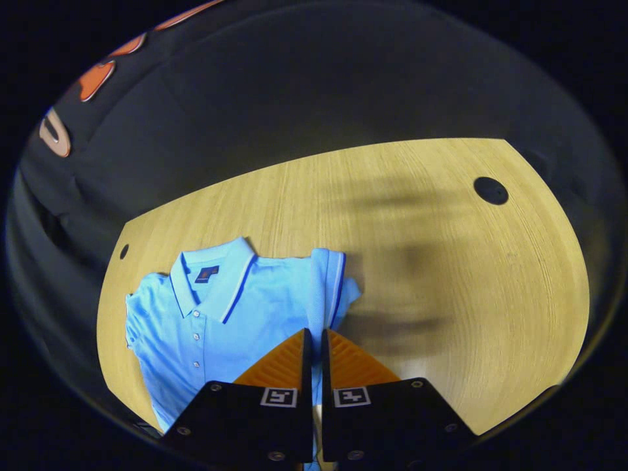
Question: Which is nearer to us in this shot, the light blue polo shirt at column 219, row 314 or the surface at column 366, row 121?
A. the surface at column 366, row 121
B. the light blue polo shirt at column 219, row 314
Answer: B.

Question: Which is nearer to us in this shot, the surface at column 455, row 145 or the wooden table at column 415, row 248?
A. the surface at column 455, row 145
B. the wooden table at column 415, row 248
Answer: B.

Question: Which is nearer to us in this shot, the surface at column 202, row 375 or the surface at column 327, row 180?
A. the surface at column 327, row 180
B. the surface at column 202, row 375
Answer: B.

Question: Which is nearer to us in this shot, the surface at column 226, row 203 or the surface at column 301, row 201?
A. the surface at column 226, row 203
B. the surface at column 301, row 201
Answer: B.

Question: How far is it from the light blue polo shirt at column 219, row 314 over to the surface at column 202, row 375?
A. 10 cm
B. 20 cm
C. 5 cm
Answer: A.

